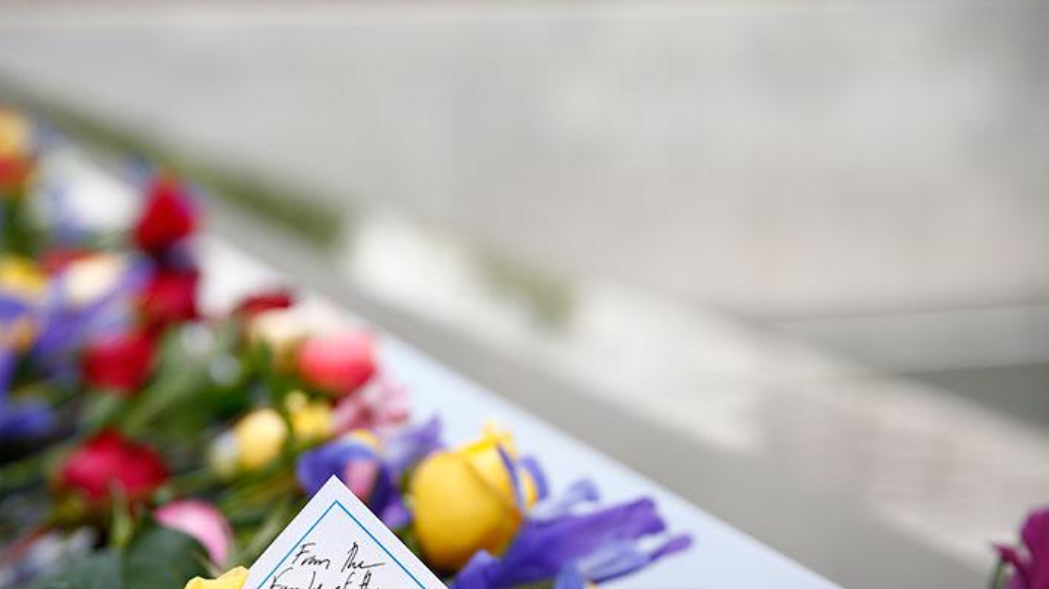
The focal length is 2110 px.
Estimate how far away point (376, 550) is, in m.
0.563
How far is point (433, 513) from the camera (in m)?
0.681
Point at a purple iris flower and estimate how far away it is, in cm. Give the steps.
Position in the image: (578, 562)
Edge pixels: (452, 583), (688, 545)
Apparent size = √((688 − 452)² + (583 − 545)²) = 239 px
Actual size ≈ 7.4 cm
Distance = focal length × actual size ÷ apparent size = 2110 × 7.4 ÷ 239 = 65.3 cm
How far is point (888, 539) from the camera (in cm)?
81.5
